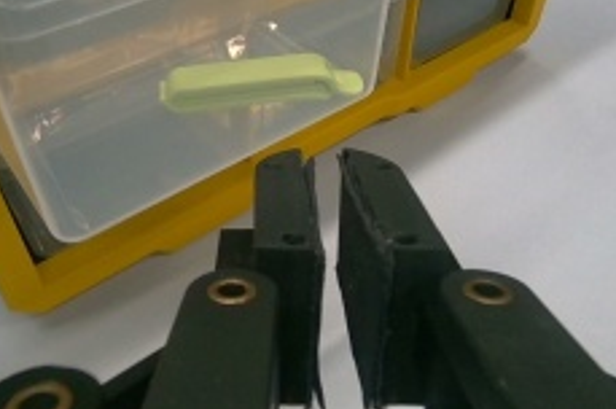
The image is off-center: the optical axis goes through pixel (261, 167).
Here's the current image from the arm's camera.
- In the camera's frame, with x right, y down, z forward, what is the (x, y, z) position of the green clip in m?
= [0.007, -0.025, 0.165]
